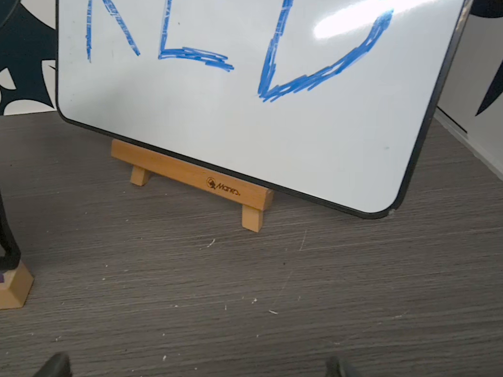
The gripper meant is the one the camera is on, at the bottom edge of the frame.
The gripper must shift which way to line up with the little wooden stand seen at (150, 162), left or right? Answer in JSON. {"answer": "left"}
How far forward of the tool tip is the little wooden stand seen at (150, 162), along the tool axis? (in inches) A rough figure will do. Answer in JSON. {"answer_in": 10}
